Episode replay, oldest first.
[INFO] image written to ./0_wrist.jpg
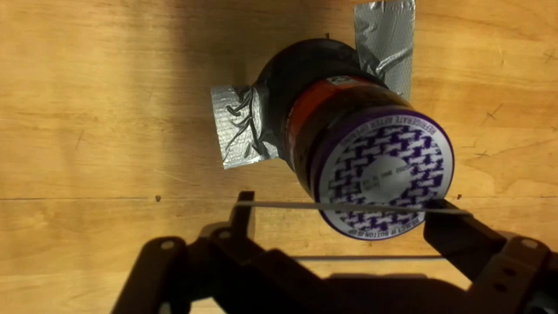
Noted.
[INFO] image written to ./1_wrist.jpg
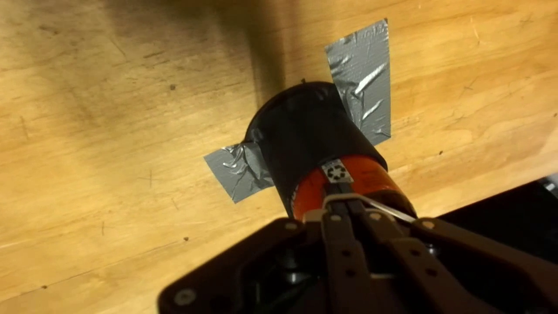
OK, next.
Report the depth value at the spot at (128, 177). 24.6 centimetres
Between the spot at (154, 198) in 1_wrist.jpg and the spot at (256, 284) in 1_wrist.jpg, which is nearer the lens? the spot at (256, 284) in 1_wrist.jpg
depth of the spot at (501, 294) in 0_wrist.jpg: 8.1 centimetres
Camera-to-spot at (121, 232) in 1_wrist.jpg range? 28.3 centimetres
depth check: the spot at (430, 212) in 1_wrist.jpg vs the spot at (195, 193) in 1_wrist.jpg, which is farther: the spot at (430, 212) in 1_wrist.jpg
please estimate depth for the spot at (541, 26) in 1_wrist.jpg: 28.3 centimetres
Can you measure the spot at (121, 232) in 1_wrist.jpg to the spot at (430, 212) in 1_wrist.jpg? 40.9 centimetres
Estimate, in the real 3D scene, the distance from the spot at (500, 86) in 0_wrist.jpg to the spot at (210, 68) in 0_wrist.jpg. 25.3 centimetres
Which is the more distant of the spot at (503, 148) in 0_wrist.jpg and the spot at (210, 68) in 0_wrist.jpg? the spot at (503, 148) in 0_wrist.jpg
